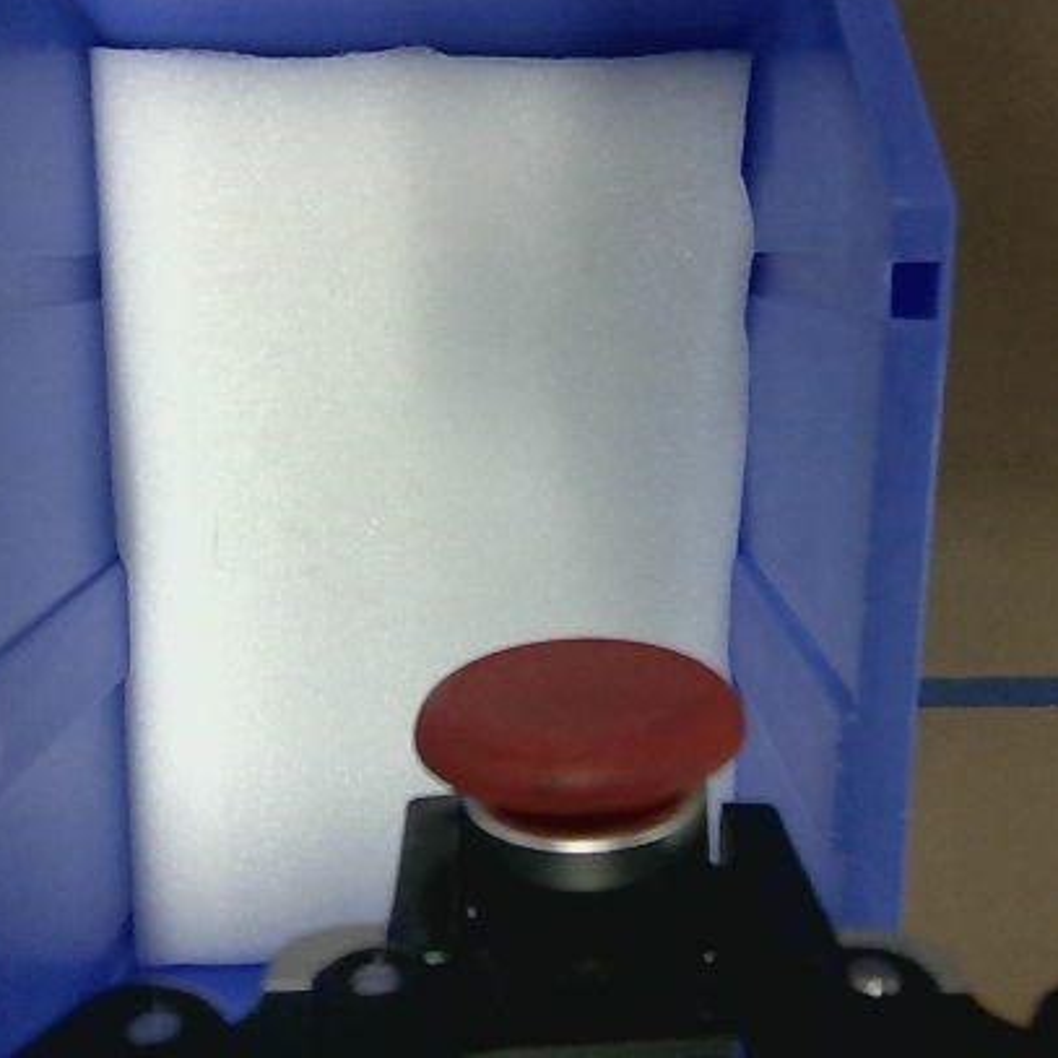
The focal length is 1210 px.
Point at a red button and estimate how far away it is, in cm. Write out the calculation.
Pixel: (575, 734)
Opposite edges: (417, 736), (742, 736)
Size in the image = 742 − 417 = 325 px
True size ≈ 3.9 cm
Distance from the camera = focal length × true size ÷ size in the image = 1210 × 3.9 ÷ 325 = 14.5 cm
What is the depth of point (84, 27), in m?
0.303
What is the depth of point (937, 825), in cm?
38.0
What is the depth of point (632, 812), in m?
0.137
